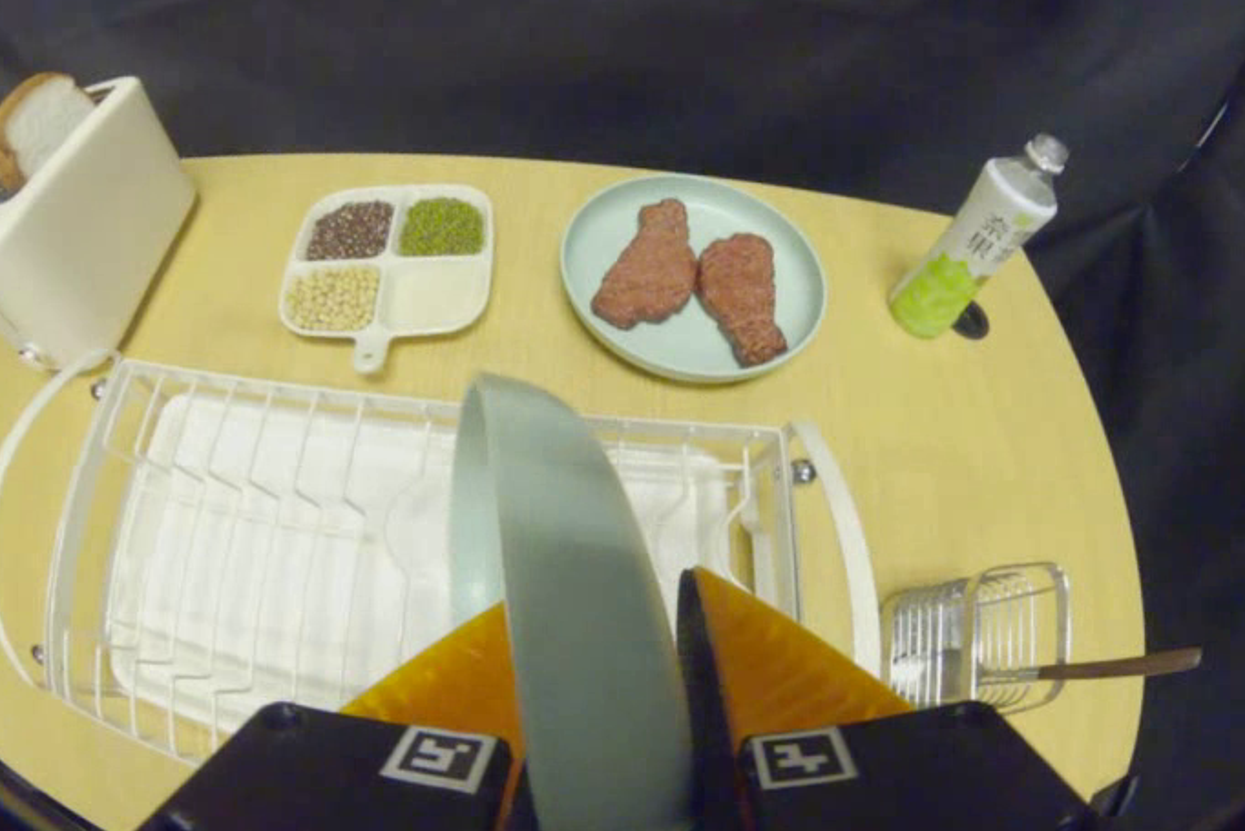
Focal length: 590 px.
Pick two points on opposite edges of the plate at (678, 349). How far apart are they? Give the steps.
Real size ~ 21.4 cm
Opposite edges: (564, 279), (824, 279)
Size in the image = 824 - 564 = 260 px
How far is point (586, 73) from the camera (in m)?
0.544
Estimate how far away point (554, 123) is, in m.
0.599
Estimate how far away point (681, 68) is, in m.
0.543
